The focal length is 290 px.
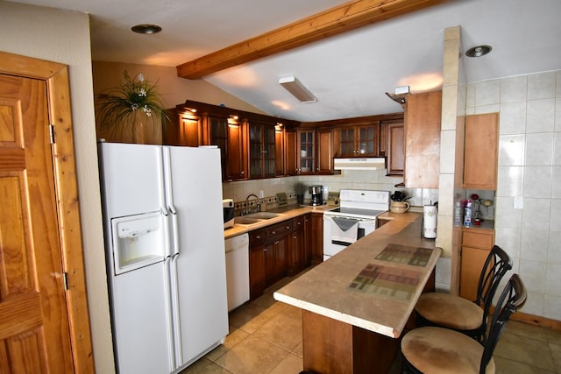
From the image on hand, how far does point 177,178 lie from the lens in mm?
2129

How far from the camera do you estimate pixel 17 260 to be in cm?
149

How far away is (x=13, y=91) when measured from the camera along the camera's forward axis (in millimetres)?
1422

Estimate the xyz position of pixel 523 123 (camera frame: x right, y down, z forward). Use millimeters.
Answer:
(2324, -611, 2752)

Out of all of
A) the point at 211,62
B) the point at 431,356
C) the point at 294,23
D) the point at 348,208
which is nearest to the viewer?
the point at 431,356

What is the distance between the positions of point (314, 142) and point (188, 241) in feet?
9.32

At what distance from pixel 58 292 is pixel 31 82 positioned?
1.14 m

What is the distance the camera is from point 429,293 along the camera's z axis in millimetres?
2031

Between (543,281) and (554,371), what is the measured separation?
86 cm

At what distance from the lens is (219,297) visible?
2514mm

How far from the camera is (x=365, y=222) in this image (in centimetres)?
387

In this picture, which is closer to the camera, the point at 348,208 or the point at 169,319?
the point at 169,319

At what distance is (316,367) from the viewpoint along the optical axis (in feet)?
5.16

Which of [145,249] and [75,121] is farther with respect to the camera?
[145,249]

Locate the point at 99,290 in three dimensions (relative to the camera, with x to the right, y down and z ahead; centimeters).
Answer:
(-110, 63, 176)

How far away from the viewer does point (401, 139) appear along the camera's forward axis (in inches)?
153

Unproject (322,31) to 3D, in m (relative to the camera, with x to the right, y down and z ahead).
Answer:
(0.30, -1.12, 2.06)

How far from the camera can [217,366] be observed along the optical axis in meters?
2.34

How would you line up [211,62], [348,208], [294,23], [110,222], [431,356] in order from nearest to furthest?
[431,356] → [110,222] → [294,23] → [211,62] → [348,208]

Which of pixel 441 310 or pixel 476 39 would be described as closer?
pixel 441 310

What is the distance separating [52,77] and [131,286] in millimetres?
1311

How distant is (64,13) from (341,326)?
2256 mm

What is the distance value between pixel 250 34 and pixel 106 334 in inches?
92.6
